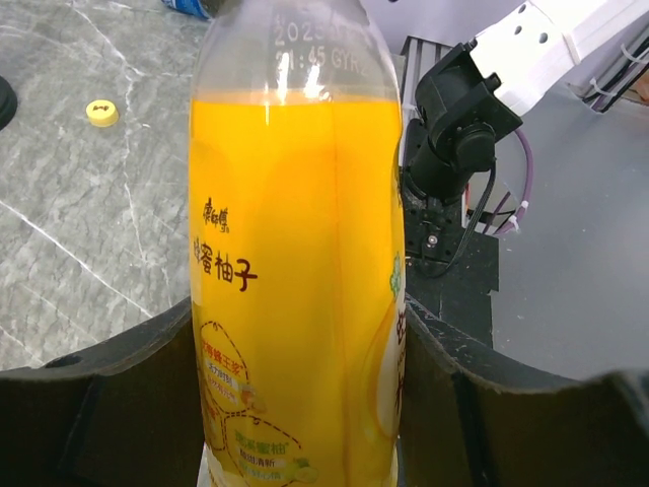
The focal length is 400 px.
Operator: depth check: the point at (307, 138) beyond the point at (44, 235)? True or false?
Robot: false
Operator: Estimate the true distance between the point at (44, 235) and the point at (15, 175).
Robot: 8.1 cm
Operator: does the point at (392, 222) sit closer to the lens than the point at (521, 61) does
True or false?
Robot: true
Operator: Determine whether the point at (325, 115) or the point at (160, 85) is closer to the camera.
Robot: the point at (325, 115)
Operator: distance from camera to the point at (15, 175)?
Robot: 38.1 cm
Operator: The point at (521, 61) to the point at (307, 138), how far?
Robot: 29.8 cm
